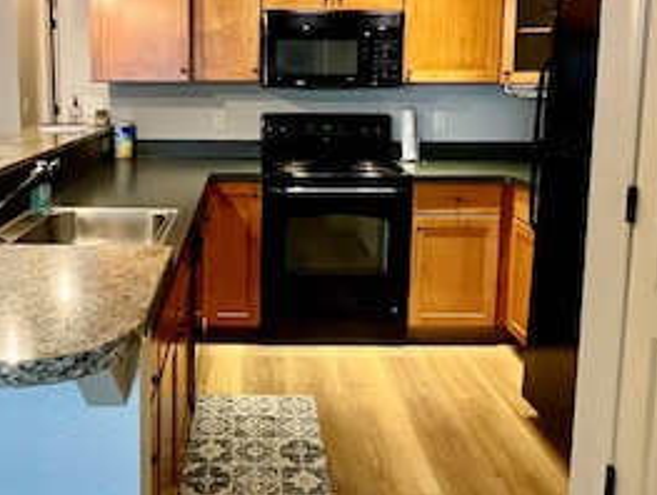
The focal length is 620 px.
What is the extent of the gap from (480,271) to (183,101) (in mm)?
1948

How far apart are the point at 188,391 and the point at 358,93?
2.16 metres

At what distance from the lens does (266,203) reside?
3.22m

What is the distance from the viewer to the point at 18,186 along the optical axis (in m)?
2.08

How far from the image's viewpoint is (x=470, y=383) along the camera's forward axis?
3.17 meters

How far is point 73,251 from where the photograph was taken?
42.2 inches

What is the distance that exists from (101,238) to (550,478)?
1.85m

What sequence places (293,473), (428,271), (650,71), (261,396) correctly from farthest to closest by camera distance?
1. (428,271)
2. (261,396)
3. (293,473)
4. (650,71)

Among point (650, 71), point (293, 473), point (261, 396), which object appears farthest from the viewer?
point (261, 396)

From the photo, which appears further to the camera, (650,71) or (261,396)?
(261,396)

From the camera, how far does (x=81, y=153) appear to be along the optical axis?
2874 millimetres

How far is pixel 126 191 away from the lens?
8.57 feet

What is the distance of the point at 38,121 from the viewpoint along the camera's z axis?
5349 millimetres

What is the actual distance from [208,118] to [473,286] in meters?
1.78

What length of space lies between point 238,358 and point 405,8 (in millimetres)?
2081

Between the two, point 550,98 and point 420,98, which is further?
point 420,98

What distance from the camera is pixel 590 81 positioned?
217 cm

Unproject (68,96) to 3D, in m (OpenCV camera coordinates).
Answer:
(-1.58, -0.92, 3.50)

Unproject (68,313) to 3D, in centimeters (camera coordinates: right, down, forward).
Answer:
(-35, 8, 82)

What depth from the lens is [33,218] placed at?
85.2 inches

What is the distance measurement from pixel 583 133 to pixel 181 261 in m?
1.46

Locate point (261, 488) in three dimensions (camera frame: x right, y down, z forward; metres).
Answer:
(-0.26, 0.80, 2.29)
